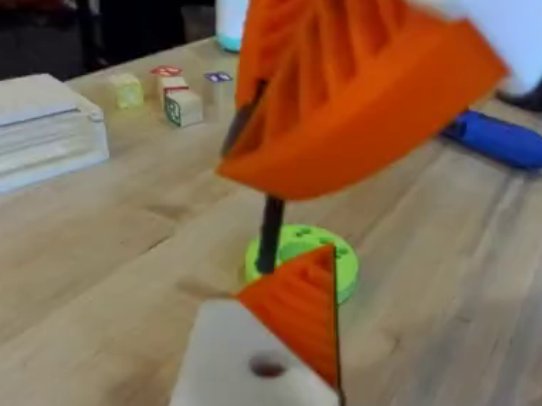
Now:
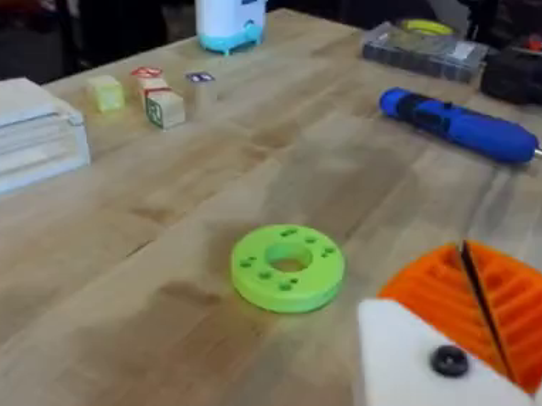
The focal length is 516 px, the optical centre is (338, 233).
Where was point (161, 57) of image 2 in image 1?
[179, 56]
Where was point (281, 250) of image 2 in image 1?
[294, 250]
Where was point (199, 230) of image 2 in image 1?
[214, 228]
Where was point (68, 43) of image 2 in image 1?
[88, 40]
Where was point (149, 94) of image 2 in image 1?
[168, 92]
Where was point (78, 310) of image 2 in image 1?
[95, 303]
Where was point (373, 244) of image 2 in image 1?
[387, 247]
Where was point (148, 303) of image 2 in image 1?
[163, 298]
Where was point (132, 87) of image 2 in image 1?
[152, 85]
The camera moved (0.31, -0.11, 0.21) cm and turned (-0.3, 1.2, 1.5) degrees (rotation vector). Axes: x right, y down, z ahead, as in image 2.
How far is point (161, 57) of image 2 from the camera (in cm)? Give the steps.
Match in image 1: (179, 56)
Lens distortion: small
Corrected for the turn = (179, 56) rotated by (0.3, -1.2, -1.5) degrees = (162, 56)
Parallax in x = 162 - 161 = 1 px, too small to triangulate
Depth ≈ 75.9 cm
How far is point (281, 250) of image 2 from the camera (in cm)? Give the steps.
Match in image 1: (294, 250)
Lens distortion: small
Corrected for the turn = (294, 250) rotated by (0.3, -1.2, -1.5) degrees = (284, 249)
Parallax in x = 284 - 281 = 3 px, too small to triangulate
Depth ≈ 42.3 cm
